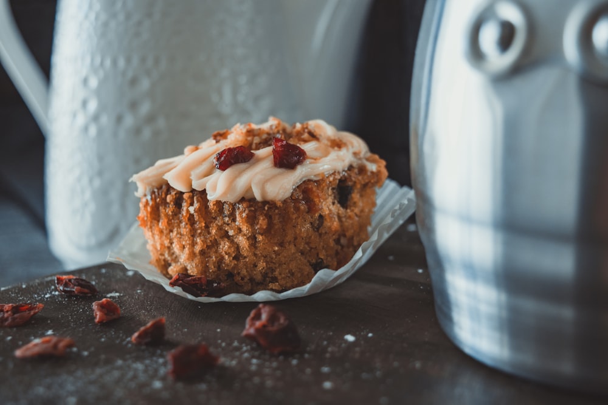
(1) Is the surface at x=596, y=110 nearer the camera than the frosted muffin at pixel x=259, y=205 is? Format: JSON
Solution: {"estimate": true}
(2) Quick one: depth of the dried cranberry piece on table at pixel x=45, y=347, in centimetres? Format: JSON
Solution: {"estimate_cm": 21.9}
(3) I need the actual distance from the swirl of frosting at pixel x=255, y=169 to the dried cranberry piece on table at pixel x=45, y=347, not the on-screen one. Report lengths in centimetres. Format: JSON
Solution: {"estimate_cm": 6.8}
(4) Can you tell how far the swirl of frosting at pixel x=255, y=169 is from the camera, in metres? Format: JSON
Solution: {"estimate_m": 0.243}
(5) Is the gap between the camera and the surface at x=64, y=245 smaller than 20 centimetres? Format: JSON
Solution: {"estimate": false}
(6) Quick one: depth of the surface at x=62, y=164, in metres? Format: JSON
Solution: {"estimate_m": 0.337}
